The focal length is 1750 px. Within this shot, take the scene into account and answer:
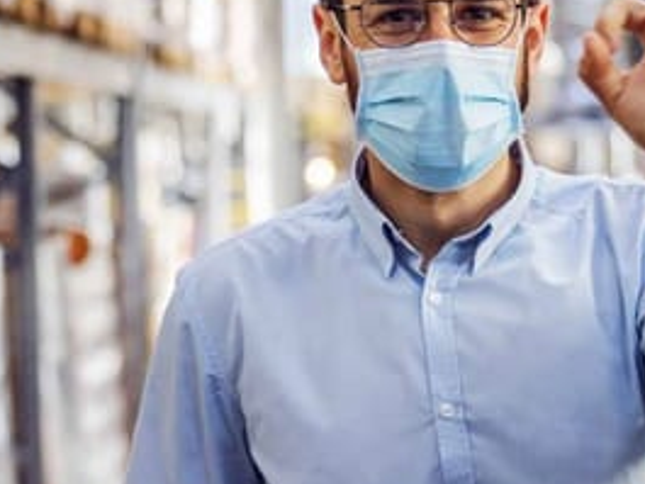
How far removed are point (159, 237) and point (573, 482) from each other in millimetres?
6033

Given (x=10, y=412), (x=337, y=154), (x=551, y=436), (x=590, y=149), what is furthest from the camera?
(x=337, y=154)

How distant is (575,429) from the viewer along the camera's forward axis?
1766mm

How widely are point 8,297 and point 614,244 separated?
350 centimetres

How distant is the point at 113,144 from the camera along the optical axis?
249 inches

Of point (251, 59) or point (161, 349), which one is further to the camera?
point (251, 59)

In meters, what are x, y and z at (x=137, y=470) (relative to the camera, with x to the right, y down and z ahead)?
(-0.21, 0.26, 1.98)

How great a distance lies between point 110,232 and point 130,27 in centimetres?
107

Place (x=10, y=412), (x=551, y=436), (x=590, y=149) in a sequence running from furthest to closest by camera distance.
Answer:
1. (x=590, y=149)
2. (x=10, y=412)
3. (x=551, y=436)

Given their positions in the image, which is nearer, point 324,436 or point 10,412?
point 324,436

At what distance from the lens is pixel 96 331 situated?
6.23 metres

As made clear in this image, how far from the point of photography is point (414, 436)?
1787mm

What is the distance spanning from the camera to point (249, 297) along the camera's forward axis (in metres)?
1.91

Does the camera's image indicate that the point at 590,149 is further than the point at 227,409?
Yes

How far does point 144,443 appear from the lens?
78.4 inches

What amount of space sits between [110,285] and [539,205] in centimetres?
478

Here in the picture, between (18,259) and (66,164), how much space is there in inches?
89.4

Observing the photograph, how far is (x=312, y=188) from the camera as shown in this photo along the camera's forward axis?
1186cm

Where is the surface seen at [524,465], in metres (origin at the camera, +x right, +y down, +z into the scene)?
(0.20, 0.22, 1.76)

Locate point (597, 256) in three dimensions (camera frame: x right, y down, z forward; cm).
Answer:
(29, 2, 186)

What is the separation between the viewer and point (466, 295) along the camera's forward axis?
1.82 metres

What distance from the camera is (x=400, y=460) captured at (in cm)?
179

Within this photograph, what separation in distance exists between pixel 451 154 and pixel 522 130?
11 centimetres
